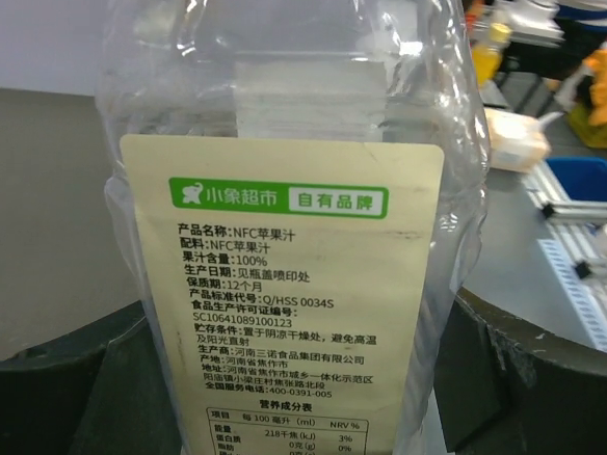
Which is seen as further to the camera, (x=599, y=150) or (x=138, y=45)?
(x=599, y=150)

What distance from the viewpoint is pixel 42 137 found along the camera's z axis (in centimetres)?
61.0

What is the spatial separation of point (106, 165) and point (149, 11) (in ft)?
1.957

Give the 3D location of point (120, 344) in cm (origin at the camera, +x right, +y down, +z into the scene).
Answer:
(-3.7, 2.4, 8.3)

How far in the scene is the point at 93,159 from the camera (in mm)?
605

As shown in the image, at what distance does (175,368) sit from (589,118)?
9.726 feet

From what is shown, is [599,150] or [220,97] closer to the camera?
[220,97]

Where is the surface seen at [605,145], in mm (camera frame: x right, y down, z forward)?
(1891, -511, 2478)

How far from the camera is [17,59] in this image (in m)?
0.648

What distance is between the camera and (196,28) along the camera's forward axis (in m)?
0.069

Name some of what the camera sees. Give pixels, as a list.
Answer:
- clear bottle (285, 288)

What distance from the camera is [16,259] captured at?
0.488 metres

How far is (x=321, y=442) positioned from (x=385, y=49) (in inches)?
3.30

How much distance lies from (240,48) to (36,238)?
549 mm

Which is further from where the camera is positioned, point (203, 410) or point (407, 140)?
point (203, 410)

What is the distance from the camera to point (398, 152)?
2.54 inches

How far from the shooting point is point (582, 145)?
246.6cm

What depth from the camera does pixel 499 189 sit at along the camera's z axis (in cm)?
75.7
